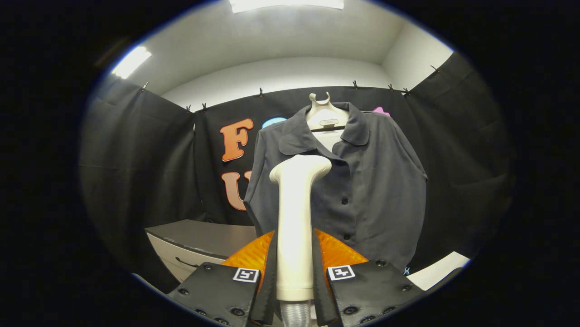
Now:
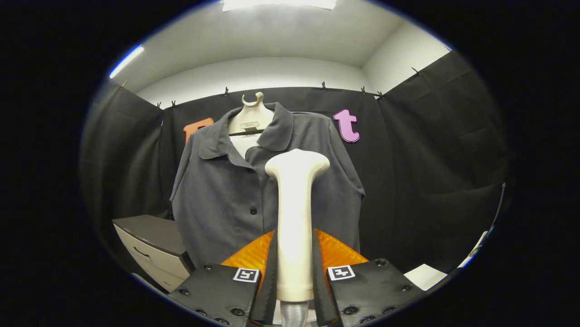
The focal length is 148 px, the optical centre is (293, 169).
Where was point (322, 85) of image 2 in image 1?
[354, 84]
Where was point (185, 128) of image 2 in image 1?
[221, 130]
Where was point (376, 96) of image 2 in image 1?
[403, 93]
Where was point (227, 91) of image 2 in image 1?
[262, 91]
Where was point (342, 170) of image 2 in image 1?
[410, 159]
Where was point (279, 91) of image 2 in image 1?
[315, 91]
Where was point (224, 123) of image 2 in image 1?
[304, 119]
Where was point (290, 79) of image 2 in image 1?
[318, 78]
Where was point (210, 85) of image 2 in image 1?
[239, 87]
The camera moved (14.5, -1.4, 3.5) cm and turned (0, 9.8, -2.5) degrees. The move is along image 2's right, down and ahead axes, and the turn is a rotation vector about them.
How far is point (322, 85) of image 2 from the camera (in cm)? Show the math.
Same point in image 1: (354, 84)
Lens distortion: too large to triangulate
Depth ≈ 110.9 cm
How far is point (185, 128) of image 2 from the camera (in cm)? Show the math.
Same point in image 1: (221, 130)
Lens distortion: too large to triangulate
Depth ≈ 94.6 cm
